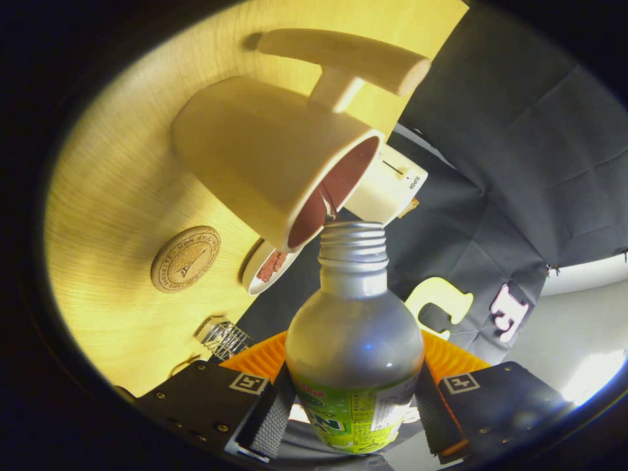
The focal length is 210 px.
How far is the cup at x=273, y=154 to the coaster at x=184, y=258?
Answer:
7.2 in
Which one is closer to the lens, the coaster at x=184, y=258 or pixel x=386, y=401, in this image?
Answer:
pixel x=386, y=401
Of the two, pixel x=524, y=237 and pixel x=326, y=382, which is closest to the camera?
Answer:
pixel x=326, y=382
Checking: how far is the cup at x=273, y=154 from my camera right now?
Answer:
2.6 in
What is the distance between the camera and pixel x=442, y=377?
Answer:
2.4 in
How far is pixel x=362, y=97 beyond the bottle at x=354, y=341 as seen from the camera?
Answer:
7.6 in
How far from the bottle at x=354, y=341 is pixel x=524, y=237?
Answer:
50.0 in
